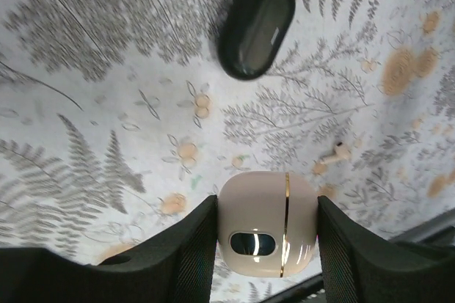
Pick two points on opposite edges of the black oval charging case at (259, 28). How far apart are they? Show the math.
Real size ~ 3.6 cm
Edges: (228, 14), (282, 39)
Apparent size = sqrt((282 - 228)**2 + (39 - 14)**2) = 60 px
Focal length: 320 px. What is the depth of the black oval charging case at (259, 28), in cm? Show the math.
Distance = focal length * real size / apparent size = 320 * 3.6 / 60 = 19.2 cm
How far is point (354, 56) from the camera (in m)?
0.27
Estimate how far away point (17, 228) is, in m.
0.18
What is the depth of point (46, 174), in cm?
18.1
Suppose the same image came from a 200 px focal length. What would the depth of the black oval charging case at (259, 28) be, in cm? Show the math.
Distance = focal length * real size / apparent size = 200 * 3.6 / 60 = 12.0 cm
